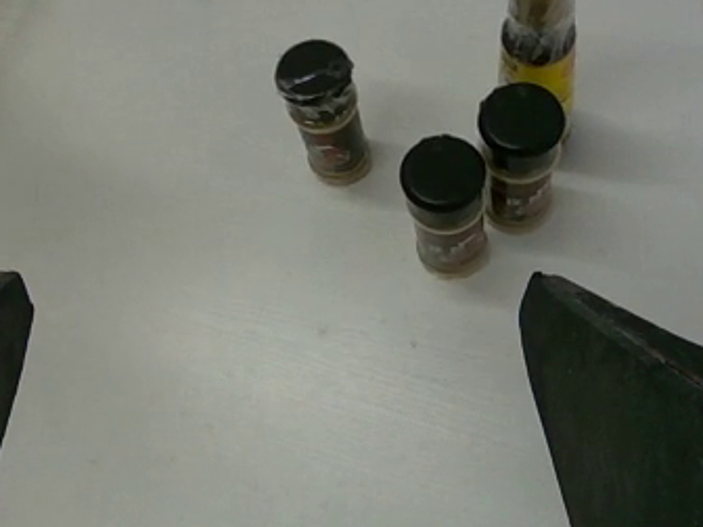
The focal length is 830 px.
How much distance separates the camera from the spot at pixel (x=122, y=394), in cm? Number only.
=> 49.1
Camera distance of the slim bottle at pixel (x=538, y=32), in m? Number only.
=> 0.391
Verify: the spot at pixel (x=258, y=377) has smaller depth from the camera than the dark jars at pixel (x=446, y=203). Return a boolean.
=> false
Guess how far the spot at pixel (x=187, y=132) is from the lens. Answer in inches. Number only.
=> 21.5
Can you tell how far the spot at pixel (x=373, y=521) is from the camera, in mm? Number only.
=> 448
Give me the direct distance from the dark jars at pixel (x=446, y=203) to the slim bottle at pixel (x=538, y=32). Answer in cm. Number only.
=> 9.3
